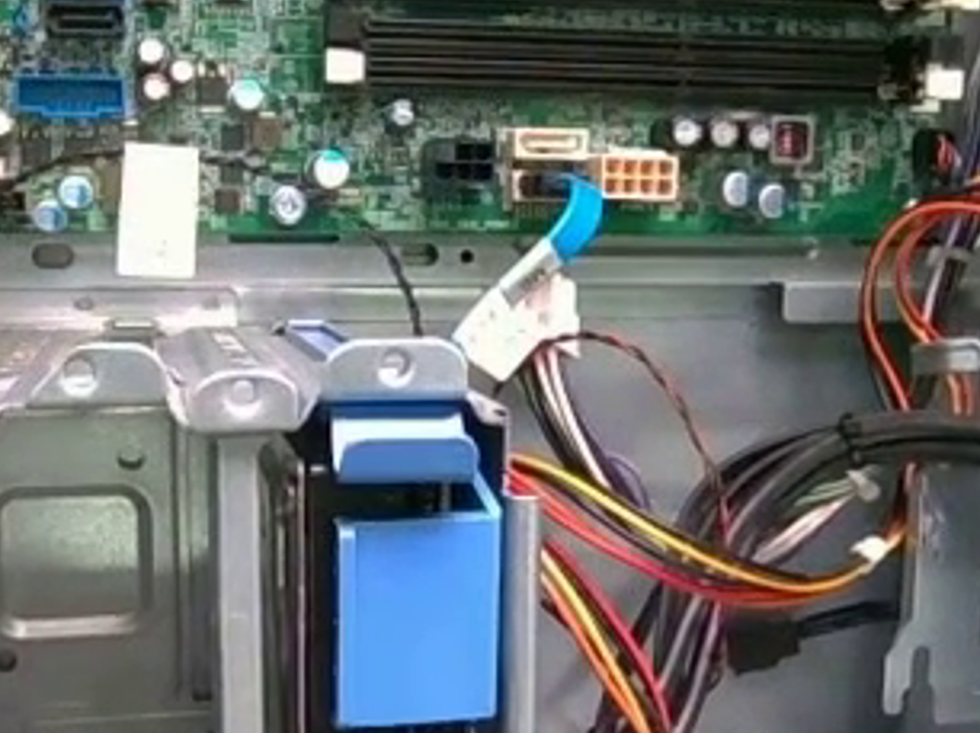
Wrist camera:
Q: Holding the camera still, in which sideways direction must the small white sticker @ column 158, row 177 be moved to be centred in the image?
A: right
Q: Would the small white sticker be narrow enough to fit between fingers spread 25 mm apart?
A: yep
